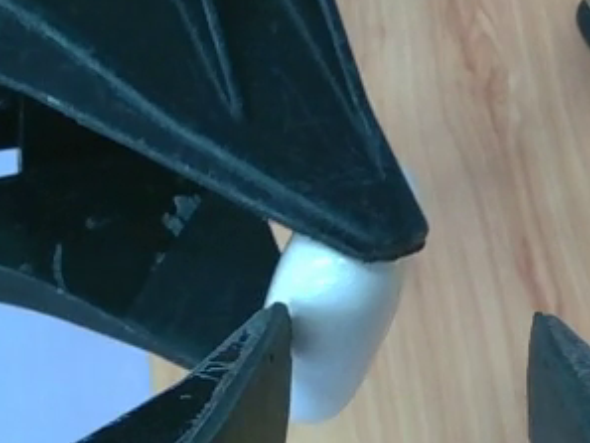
Depth-wise, of the spot at column 88, row 118 and the spot at column 151, row 265, the nearer is the spot at column 88, row 118.
Looking at the spot at column 334, row 334 and the spot at column 8, row 287, the camera sits closer to the spot at column 334, row 334.
The estimated depth of the spot at column 585, row 398 from the camera is 10 cm.
Along the optical axis, the spot at column 563, row 261 is offset behind the spot at column 261, row 239 by 22 cm.
A straight line from the spot at column 88, row 118 to the spot at column 261, row 239 would be 7 cm long.
Measured point to point, the spot at column 563, row 261 and the spot at column 8, row 287 are 31 cm apart.
A string stretched from the spot at column 334, row 334 to the spot at column 585, row 398 would measure 6 cm.
